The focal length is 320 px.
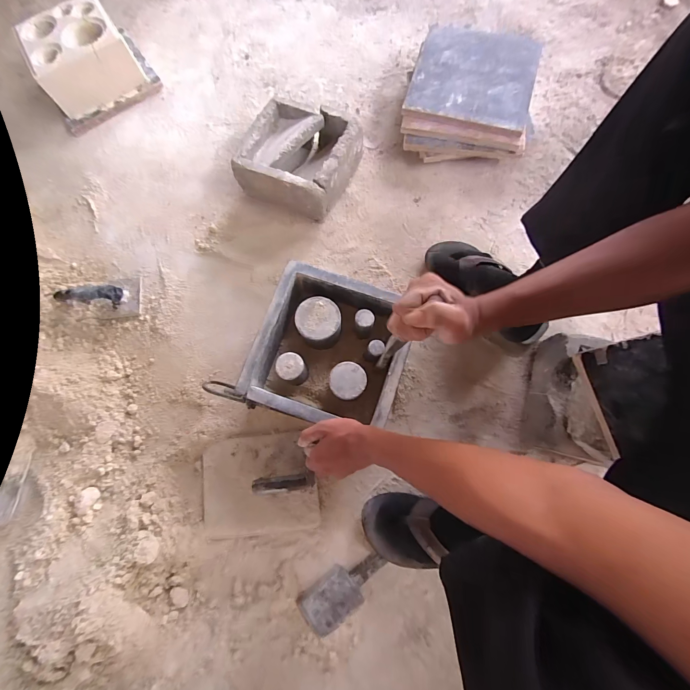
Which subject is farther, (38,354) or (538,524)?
(38,354)

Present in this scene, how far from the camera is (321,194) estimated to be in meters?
0.632

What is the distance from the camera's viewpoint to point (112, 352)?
0.658 meters

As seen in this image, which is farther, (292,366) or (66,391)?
(66,391)

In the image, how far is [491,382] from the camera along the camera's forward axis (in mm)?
623

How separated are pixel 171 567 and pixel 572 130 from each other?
121.4cm

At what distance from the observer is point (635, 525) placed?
7.04 inches

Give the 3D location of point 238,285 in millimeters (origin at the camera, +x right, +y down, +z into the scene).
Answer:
(-225, -125, 678)

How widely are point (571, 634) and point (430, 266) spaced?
57.4cm

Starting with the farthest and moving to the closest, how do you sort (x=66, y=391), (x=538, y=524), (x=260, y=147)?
(x=260, y=147) → (x=66, y=391) → (x=538, y=524)

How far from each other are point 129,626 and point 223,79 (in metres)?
1.118

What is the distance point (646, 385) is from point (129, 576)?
83.9 centimetres

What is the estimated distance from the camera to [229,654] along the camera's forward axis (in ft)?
1.716

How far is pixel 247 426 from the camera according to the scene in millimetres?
609

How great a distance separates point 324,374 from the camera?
1.892 feet

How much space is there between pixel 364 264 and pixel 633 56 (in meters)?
0.857

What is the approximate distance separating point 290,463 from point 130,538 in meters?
0.283

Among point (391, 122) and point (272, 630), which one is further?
point (391, 122)

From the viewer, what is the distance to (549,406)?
54.4 cm

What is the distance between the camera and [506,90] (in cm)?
67.8

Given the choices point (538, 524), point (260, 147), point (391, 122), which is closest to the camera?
point (538, 524)

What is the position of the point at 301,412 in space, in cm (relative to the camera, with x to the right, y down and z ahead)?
(-6.7, 10.3, 49.4)

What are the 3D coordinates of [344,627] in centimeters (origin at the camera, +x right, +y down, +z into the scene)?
(-0.1, 45.8, 52.2)
